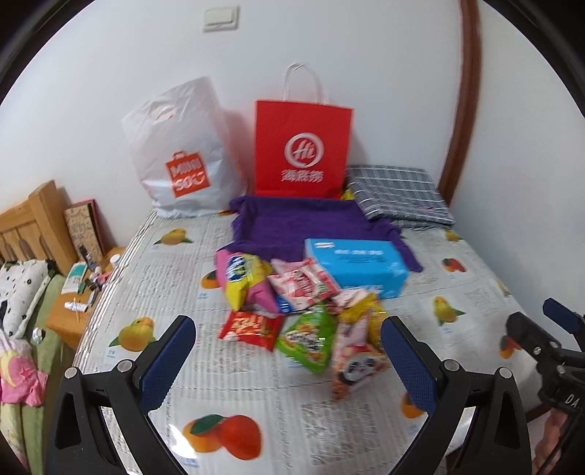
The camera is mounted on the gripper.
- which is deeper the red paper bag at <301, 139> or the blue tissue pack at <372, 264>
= red paper bag
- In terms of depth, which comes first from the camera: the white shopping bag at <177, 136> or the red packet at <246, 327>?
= red packet
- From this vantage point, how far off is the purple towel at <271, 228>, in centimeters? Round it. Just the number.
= 48
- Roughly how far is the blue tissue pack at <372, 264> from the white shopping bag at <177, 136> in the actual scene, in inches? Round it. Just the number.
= 17
